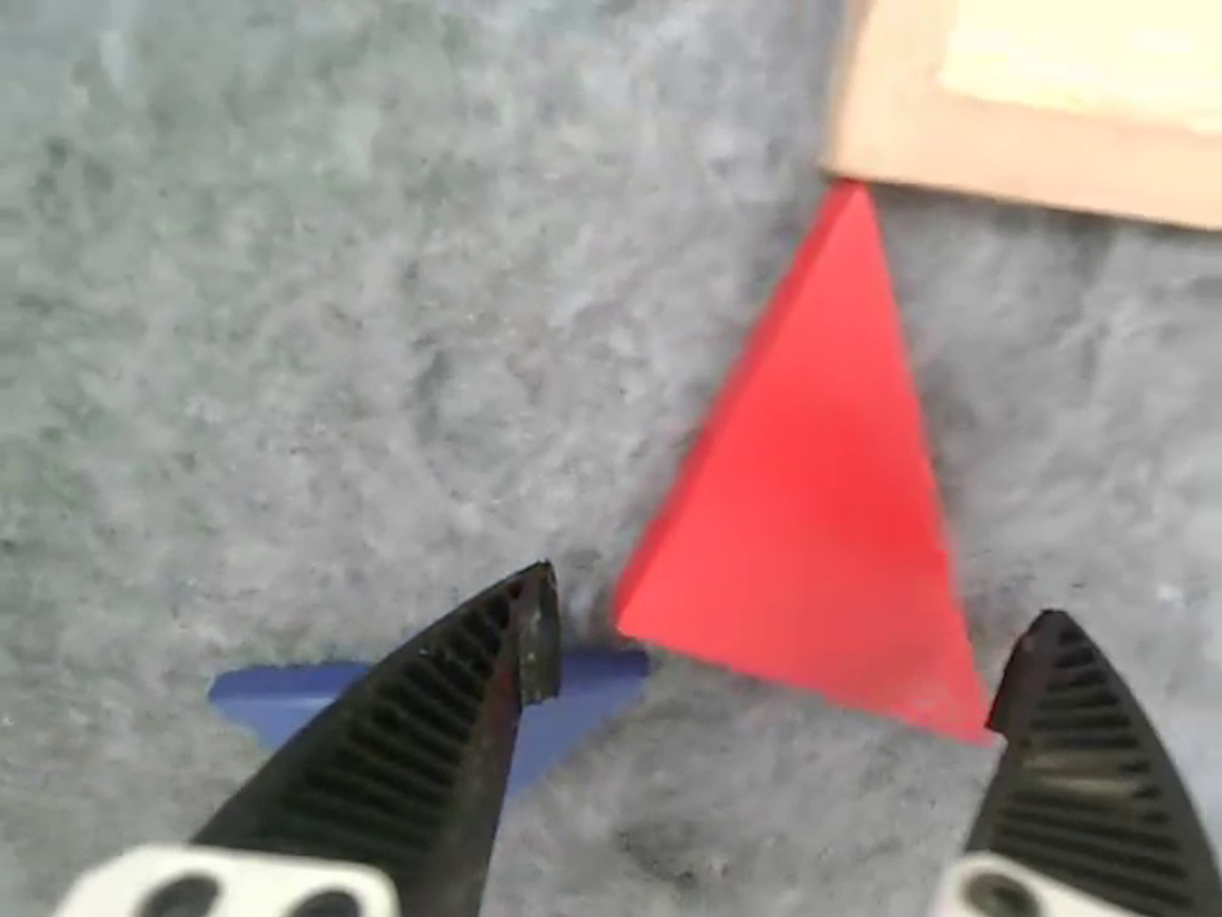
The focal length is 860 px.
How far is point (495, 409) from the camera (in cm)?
11.9
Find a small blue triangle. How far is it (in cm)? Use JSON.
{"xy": [270, 698], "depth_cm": 13.3}
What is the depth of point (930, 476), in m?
0.13
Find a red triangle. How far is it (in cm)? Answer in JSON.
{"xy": [791, 564], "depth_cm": 12.2}
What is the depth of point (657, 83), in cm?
10.2
